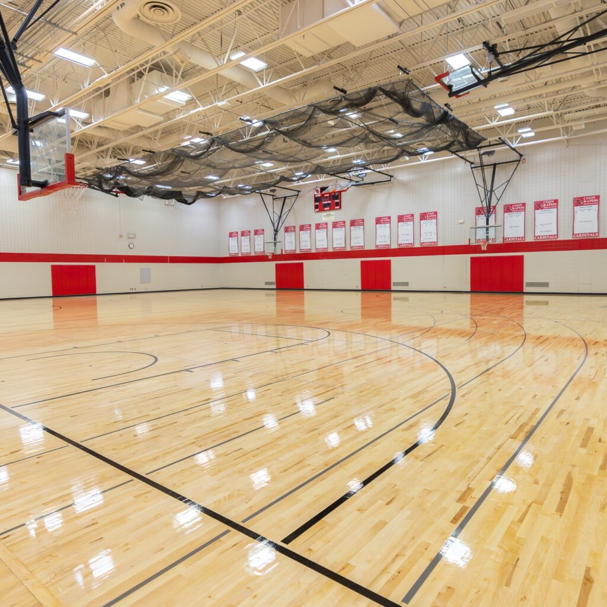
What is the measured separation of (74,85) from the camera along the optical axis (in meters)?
13.2

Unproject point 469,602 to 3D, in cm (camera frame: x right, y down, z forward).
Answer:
(57, 103, 152)

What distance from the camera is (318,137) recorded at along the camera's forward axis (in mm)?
10953

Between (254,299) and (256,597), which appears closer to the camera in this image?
(256,597)

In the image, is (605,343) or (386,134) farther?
(386,134)

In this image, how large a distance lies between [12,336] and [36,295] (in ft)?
47.5

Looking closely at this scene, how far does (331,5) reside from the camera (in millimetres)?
8102

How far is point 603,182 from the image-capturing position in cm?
1608

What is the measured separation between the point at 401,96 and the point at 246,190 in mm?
8703

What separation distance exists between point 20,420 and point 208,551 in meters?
2.50

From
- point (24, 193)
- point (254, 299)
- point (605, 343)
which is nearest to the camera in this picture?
point (605, 343)

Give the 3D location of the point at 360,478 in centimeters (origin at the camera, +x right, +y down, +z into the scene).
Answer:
(32, 97, 244)

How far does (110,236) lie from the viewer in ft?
75.7

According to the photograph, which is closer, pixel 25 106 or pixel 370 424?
pixel 370 424

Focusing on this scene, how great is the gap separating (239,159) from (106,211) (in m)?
13.3

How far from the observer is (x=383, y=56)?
11.3 metres

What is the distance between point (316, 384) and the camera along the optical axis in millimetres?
4453

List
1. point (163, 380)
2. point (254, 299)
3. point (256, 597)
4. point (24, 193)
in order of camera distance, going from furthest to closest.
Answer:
point (254, 299), point (24, 193), point (163, 380), point (256, 597)

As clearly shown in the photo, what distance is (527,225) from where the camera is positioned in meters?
17.7

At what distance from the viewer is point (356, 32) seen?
27.9 ft

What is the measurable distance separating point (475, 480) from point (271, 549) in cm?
122

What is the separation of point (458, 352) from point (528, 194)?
47.4 feet

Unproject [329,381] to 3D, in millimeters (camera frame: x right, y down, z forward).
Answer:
(274, 809, 4562)
